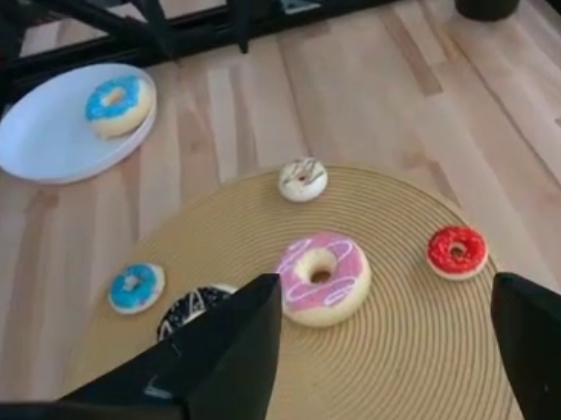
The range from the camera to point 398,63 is 587 mm.
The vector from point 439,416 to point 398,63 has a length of 409 mm.
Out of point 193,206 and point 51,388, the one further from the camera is point 193,206.
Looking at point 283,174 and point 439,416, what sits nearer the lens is point 439,416.
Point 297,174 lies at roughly 491 mm from the camera.
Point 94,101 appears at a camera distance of 612 mm.
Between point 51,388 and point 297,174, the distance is 277 mm.
